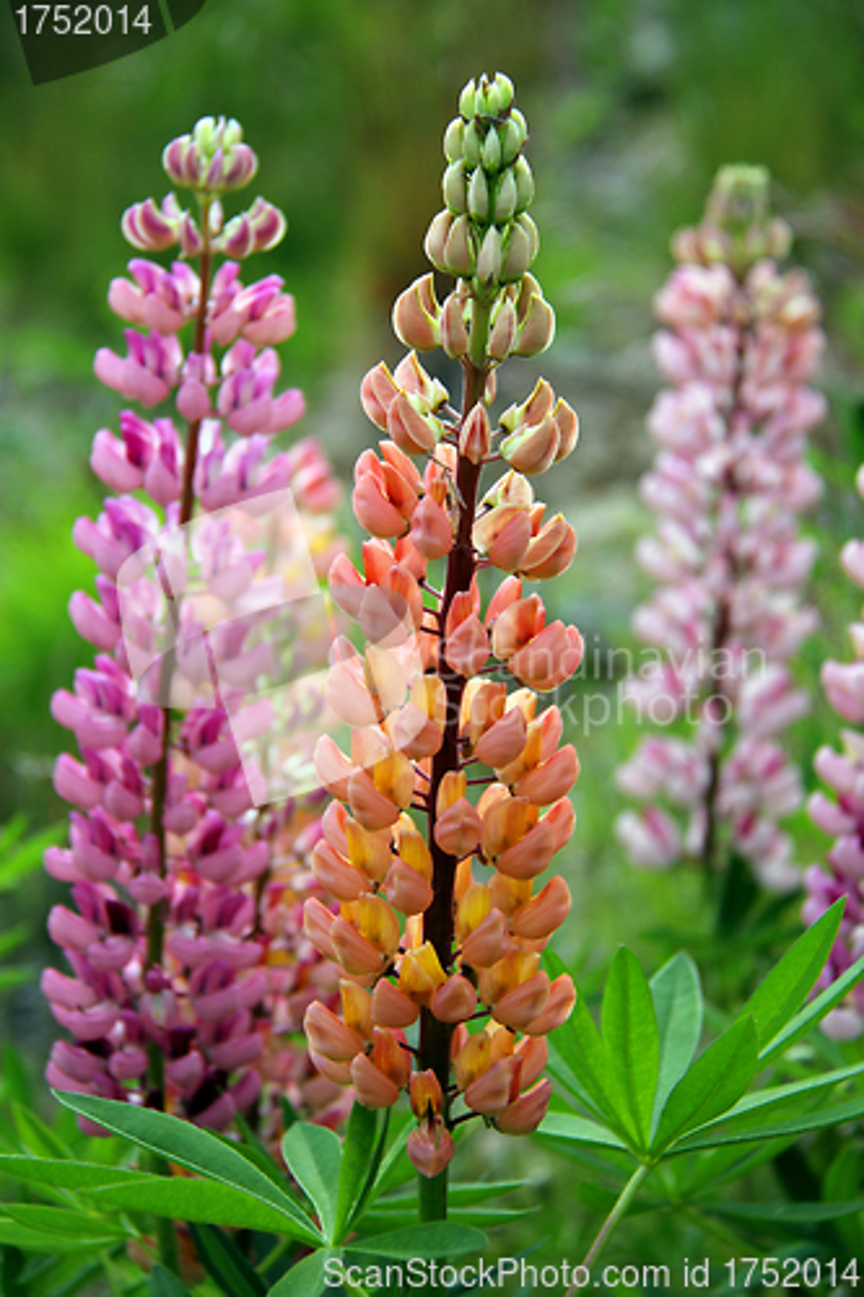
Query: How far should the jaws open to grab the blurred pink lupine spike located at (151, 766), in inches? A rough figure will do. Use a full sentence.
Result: The span of the blurred pink lupine spike located at (151, 766) from edge to edge is 2 in.
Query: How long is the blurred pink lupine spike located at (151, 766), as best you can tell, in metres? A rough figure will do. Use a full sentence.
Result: A ruler laid along the blurred pink lupine spike located at (151, 766) would read about 0.28 m.
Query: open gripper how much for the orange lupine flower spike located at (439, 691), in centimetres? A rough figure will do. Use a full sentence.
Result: The width of the orange lupine flower spike located at (439, 691) is 5 cm.
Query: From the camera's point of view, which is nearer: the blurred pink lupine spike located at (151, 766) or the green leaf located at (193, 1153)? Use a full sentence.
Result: Between the blurred pink lupine spike located at (151, 766) and the green leaf located at (193, 1153), the lens is nearest to the green leaf.
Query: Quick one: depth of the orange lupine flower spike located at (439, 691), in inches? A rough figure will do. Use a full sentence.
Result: Looking through the camera, the orange lupine flower spike located at (439, 691) is about 17 in away.
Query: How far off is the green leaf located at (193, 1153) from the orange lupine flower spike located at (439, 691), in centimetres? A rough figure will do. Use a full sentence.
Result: The orange lupine flower spike located at (439, 691) and the green leaf located at (193, 1153) sit about 12 cm from each other.
